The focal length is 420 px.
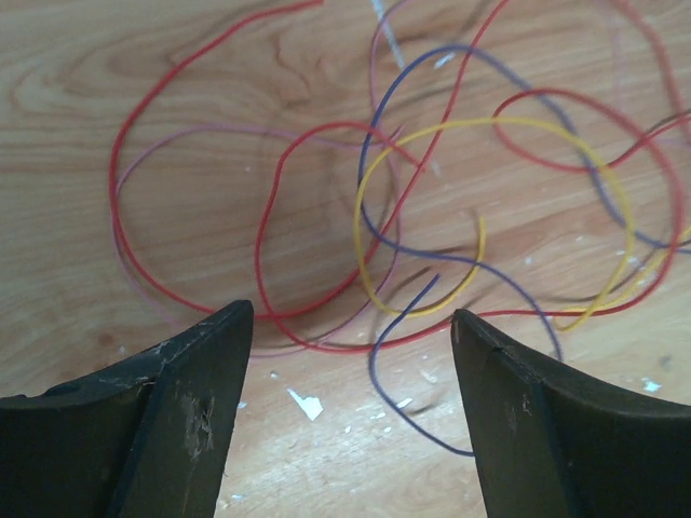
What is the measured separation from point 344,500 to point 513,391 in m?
0.13

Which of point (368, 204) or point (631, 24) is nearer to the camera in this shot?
point (368, 204)

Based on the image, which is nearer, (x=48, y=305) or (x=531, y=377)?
(x=531, y=377)

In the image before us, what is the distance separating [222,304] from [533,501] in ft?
0.42

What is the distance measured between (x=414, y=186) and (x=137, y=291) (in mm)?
120

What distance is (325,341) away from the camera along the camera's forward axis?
7.08 inches

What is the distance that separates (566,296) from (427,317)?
73 millimetres

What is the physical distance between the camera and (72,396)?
0.07 metres

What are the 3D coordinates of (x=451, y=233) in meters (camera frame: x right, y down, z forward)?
(0.044, -0.013, 0.188)

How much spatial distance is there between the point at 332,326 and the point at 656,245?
6.75 inches

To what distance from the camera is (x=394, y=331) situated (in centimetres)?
18.6

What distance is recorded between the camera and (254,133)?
167 mm

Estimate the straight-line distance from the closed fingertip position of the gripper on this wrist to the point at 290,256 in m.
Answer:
0.04

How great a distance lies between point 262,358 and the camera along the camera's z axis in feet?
0.57

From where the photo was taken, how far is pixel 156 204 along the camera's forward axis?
6.36 inches

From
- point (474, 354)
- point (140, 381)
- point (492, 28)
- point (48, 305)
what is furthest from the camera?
point (492, 28)

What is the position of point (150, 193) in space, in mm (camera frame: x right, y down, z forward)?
(-77, -26, 161)

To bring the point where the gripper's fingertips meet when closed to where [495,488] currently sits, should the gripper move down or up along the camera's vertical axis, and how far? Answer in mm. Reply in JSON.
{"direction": "down", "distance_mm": 37}

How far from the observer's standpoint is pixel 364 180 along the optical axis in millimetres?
178

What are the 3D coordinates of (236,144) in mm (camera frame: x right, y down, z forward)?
(-45, -47, 166)

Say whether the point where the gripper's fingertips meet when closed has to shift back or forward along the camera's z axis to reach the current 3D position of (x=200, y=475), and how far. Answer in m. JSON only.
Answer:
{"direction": "back", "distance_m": 0.047}

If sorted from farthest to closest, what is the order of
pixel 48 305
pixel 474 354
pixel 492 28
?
pixel 492 28 > pixel 48 305 > pixel 474 354

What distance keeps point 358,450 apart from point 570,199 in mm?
153

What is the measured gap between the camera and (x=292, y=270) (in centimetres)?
17.4

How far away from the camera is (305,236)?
175 mm

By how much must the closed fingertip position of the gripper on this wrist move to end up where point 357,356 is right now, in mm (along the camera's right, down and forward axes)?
(3, 22, 34)

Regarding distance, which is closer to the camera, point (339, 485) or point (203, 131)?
point (203, 131)
